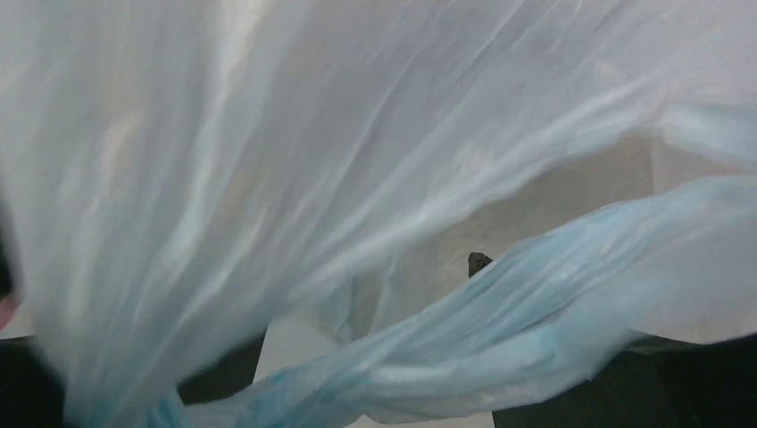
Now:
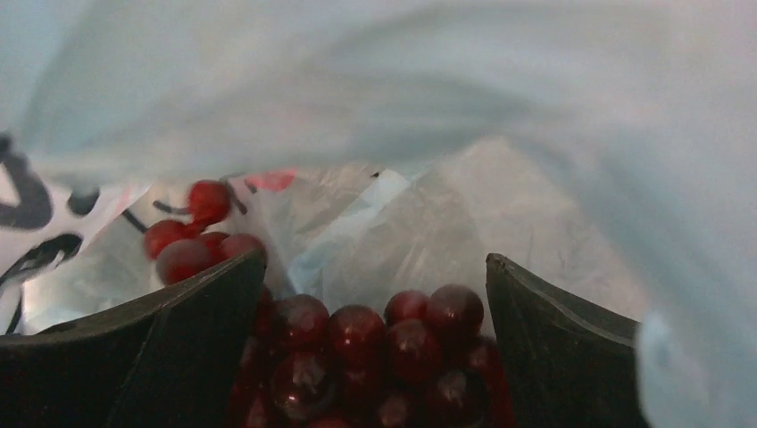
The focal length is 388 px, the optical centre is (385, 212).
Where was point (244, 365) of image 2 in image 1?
moved
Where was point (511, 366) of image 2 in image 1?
on the gripper
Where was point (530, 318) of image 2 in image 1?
on the gripper
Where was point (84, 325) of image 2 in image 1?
on the gripper
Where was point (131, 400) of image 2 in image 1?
on the gripper
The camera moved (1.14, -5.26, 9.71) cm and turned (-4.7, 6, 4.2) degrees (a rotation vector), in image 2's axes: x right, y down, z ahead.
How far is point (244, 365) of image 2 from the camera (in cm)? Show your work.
In image 1: it moved, so can't triangulate
Estimated depth ≈ 13.8 cm
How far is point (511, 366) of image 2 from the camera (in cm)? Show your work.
In image 1: it moves with the camera, so can't triangulate
Estimated depth ≈ 11.4 cm
